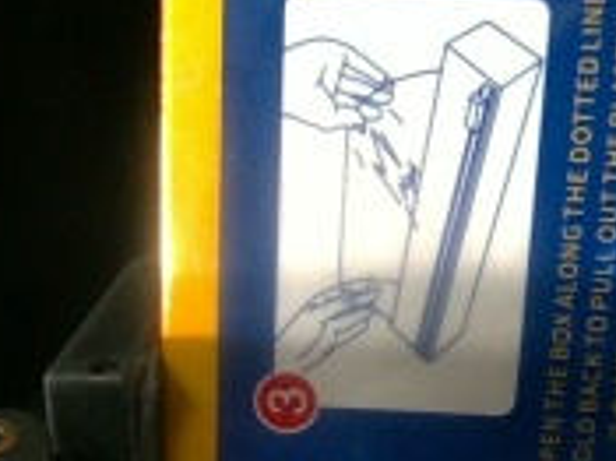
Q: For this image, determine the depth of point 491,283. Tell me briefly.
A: Point 491,283 sits about 75 mm away.
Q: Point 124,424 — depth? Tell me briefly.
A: Approximately 71 mm.
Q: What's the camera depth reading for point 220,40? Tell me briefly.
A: Roughly 75 mm from the viewpoint.
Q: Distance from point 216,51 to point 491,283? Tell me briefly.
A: About 35 mm apart.
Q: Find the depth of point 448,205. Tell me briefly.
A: Approximately 74 mm.
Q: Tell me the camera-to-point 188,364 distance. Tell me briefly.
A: Looks like 78 mm.
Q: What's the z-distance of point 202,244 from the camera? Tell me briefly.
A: It's roughly 76 mm from the lens.
